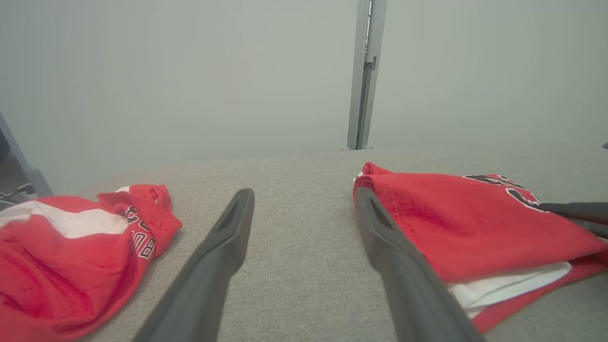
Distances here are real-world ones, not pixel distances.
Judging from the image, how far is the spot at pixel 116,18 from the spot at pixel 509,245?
82.2 centimeters.

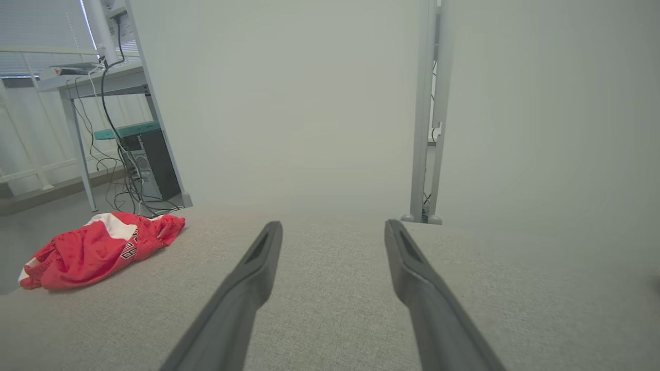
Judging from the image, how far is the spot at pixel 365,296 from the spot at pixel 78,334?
31.6 centimeters.

